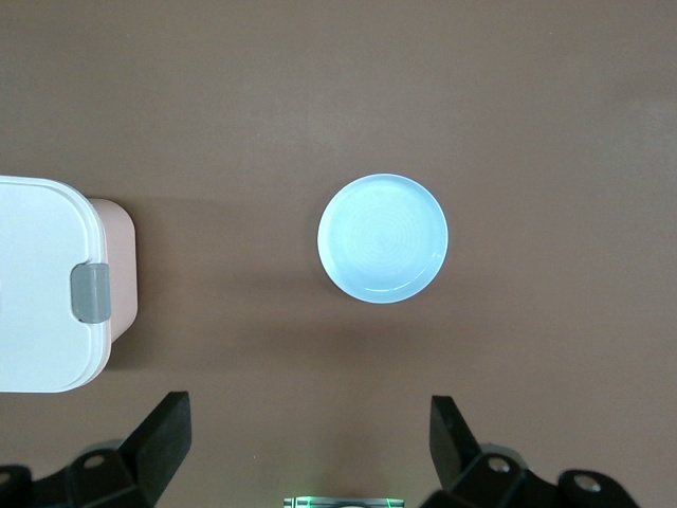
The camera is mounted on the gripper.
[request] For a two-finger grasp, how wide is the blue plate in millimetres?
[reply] About 187 mm.
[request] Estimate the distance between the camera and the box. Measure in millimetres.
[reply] About 434 mm.
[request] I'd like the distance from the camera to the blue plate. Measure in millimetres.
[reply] About 594 mm.
